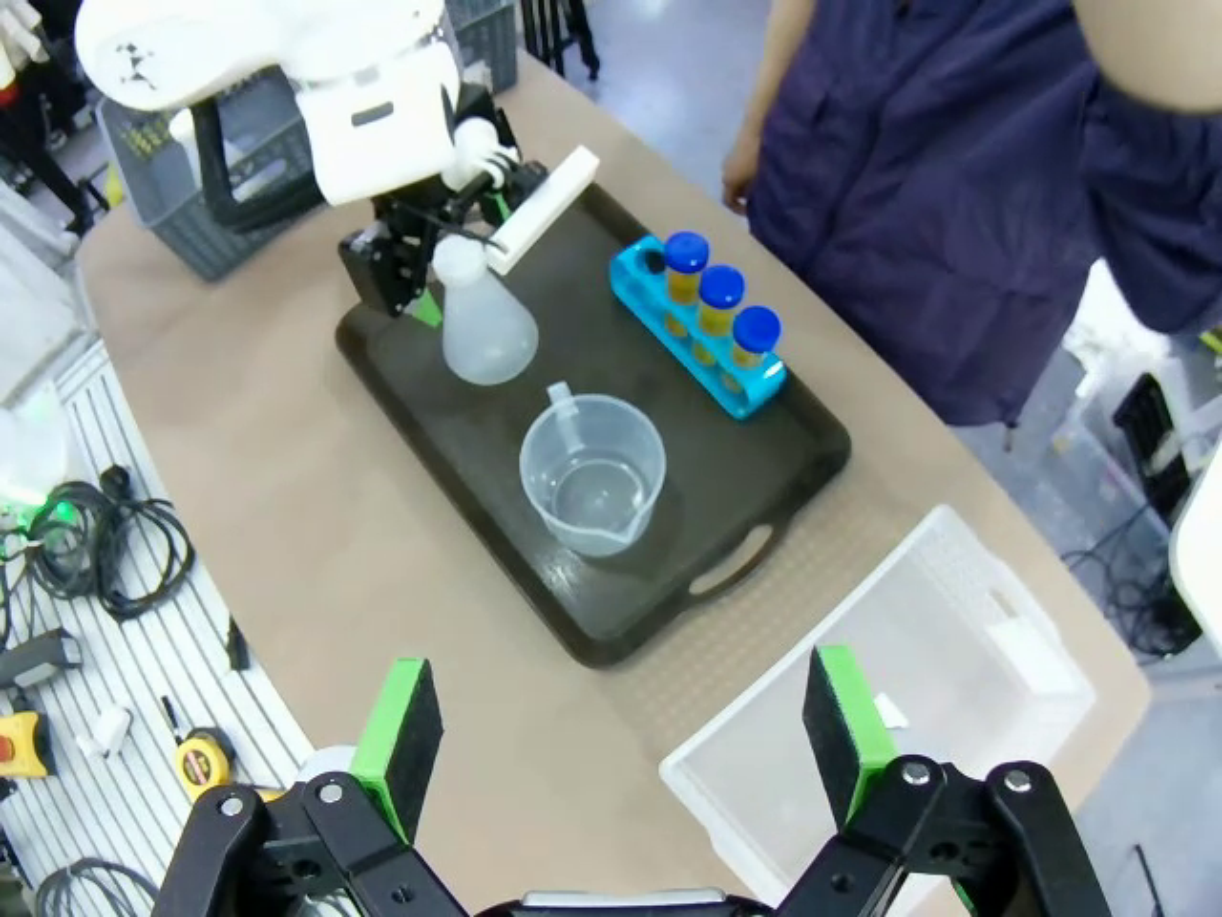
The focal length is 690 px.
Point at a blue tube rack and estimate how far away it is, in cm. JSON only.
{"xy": [638, 287], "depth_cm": 56.6}
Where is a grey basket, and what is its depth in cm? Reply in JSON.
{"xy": [485, 39], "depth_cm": 61.6}
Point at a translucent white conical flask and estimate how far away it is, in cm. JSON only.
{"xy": [489, 333], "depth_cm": 53.4}
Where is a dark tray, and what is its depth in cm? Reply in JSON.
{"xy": [739, 476], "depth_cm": 56.4}
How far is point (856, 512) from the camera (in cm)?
55.7
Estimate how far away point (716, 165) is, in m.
1.80
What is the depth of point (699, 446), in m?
0.57
